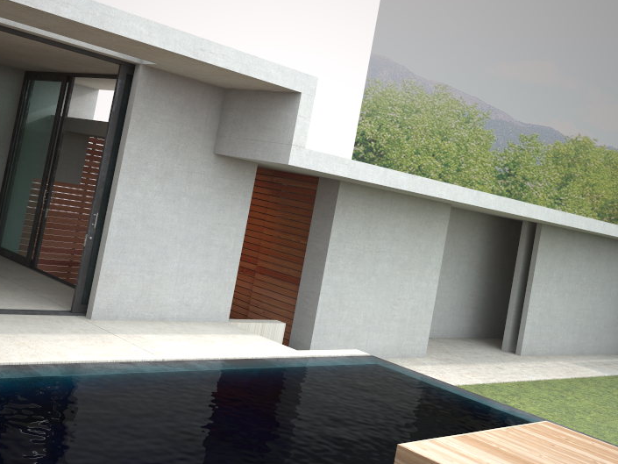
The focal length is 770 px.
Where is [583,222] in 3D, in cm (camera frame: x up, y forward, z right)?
(22, 1585, 546)

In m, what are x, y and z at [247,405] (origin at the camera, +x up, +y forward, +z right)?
(-1.61, 7.46, -0.58)

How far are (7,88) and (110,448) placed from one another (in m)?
9.39

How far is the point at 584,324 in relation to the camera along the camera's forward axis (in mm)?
20140

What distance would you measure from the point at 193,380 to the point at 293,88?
3.72 metres

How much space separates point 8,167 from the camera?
1340cm

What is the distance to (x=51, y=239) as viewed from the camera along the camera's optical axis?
48.7 ft

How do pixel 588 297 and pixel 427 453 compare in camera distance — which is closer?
pixel 427 453

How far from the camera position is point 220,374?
8.37 metres

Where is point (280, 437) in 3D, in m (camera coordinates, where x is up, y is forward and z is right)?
(-1.70, 6.73, -0.25)

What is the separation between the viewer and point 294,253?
535 inches

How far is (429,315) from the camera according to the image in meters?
15.1

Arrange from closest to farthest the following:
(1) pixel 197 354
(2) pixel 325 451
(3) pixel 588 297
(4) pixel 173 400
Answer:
(2) pixel 325 451 < (4) pixel 173 400 < (1) pixel 197 354 < (3) pixel 588 297

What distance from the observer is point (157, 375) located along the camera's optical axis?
783 centimetres

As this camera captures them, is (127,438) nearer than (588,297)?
Yes

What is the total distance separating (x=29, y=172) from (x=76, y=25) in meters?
6.00

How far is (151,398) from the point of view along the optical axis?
23.1 feet

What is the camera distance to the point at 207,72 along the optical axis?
30.4 ft

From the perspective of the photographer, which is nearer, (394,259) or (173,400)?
(173,400)

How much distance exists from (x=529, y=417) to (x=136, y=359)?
450 centimetres

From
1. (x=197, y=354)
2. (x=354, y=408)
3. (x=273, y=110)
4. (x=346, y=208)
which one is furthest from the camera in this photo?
(x=346, y=208)

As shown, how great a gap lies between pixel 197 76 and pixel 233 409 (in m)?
4.51

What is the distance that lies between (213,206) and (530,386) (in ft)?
23.7
